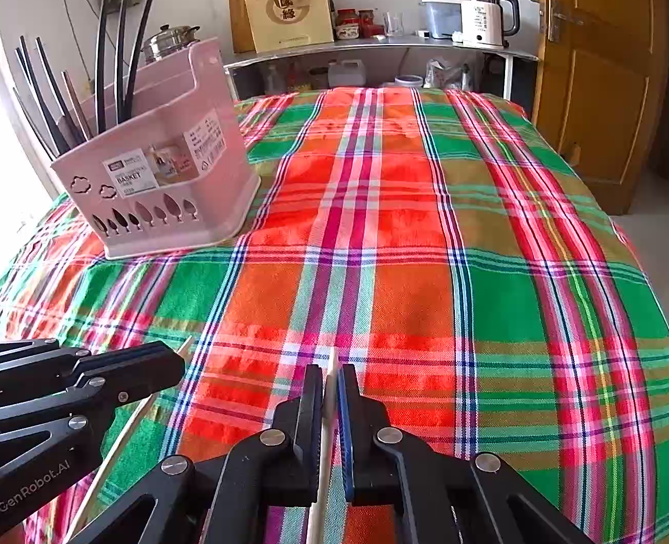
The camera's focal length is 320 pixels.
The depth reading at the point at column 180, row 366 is 13 centimeters.
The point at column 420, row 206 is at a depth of 21 centimeters.
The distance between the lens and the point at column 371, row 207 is 22 centimeters.
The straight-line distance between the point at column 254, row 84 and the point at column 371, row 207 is 127 centimeters.
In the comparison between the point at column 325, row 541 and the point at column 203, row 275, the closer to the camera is the point at column 325, row 541.
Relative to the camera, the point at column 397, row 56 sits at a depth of 117 centimeters.
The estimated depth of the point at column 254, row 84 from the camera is 116 centimeters.
